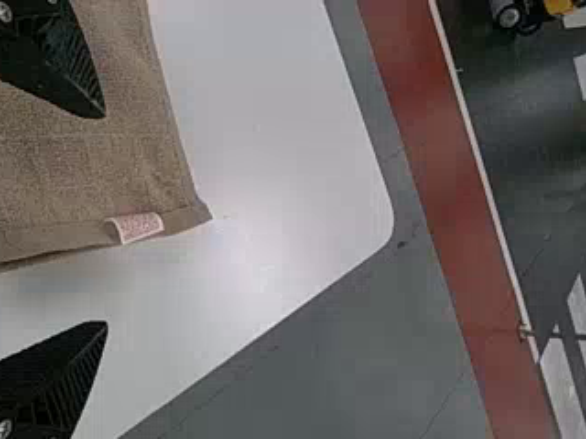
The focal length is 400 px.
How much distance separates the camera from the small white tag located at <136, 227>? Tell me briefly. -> Somewhere near 0.24 m.
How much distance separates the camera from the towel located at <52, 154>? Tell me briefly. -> Somewhere near 0.23 m.
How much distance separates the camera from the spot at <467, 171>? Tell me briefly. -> Somewhere near 2.59 m.
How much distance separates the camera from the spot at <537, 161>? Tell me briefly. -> Somewhere near 3.65 m.
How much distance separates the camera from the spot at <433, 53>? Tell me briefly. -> Somewhere near 2.50 m.
